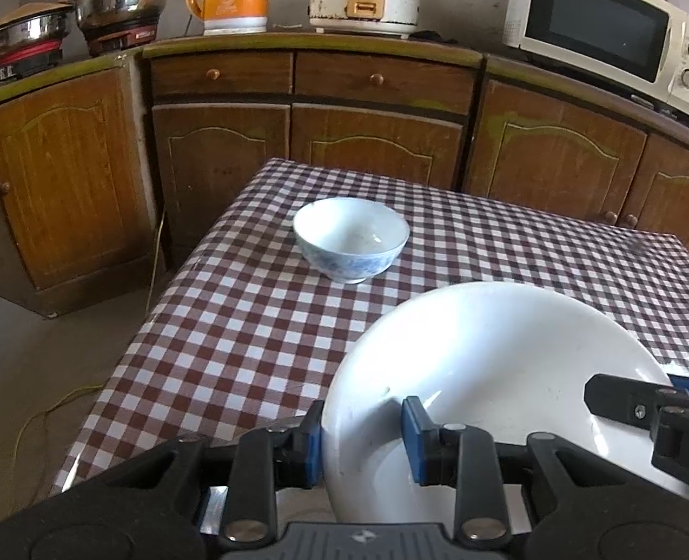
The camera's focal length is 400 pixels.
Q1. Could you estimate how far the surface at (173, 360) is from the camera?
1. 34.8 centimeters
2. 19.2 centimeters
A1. 1

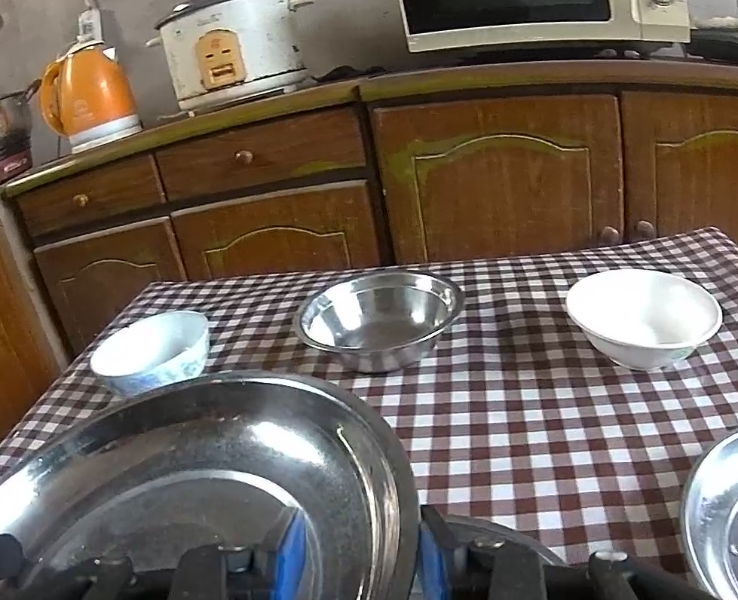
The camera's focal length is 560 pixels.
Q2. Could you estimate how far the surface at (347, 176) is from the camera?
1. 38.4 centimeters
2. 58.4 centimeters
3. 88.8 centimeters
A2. 3

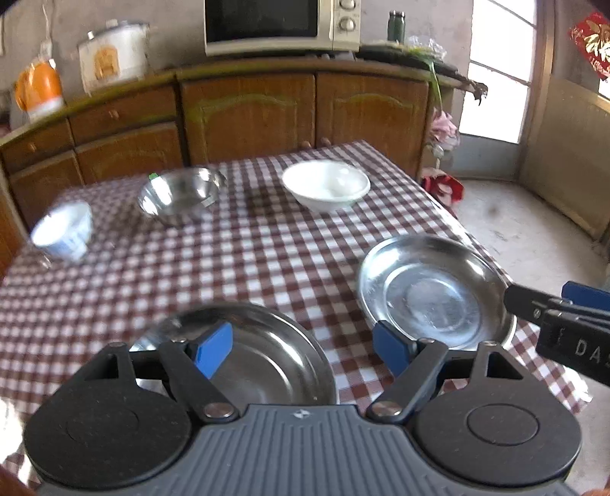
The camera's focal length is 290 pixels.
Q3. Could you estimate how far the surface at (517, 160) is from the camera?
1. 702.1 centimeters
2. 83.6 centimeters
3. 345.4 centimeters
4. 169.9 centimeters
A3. 4

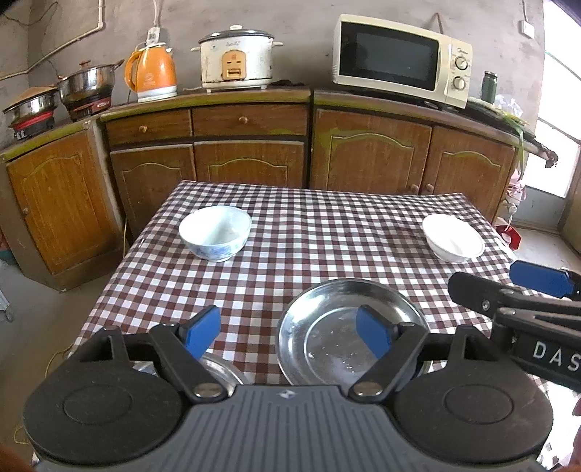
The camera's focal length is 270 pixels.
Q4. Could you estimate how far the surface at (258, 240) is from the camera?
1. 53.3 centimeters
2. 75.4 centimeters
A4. 1

